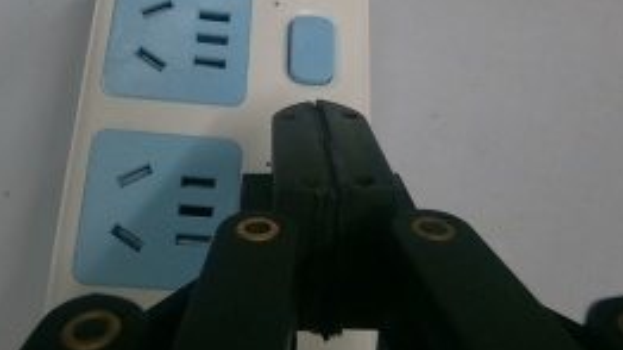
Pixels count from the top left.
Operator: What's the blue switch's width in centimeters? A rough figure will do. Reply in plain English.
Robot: 1 cm, roughly.
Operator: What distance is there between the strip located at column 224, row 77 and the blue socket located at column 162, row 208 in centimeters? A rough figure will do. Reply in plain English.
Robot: ~3 cm
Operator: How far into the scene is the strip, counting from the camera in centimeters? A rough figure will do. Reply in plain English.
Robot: The depth is 13 cm.
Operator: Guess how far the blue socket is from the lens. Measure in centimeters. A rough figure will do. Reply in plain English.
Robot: Its depth is about 12 cm.
